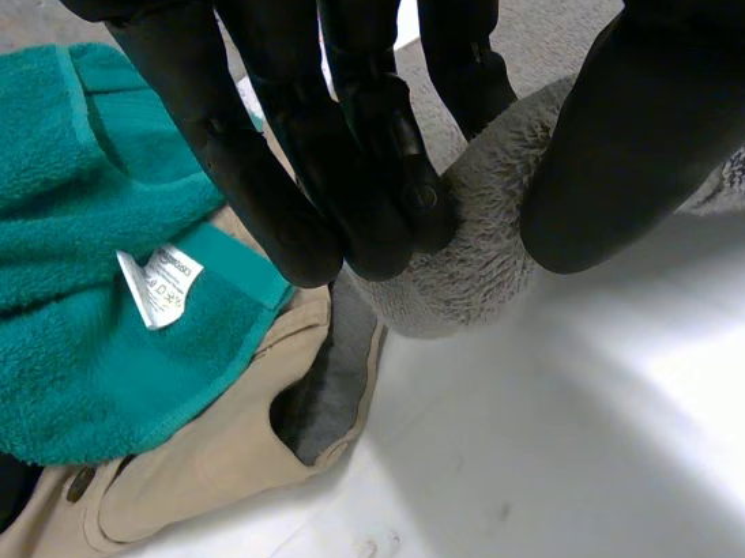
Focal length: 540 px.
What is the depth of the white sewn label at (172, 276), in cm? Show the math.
Physical size ≈ 3.4 cm
Opposite edges: (132, 293), (199, 265)
Apparent size = √((199 - 132)² + (293 - 265)²) = 73 px
Depth = focal length · physical size / apparent size = 540 · 3.4 / 73 = 25.2 cm
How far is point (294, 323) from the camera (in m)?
0.24
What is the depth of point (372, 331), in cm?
23.3
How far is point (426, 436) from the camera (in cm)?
19.7
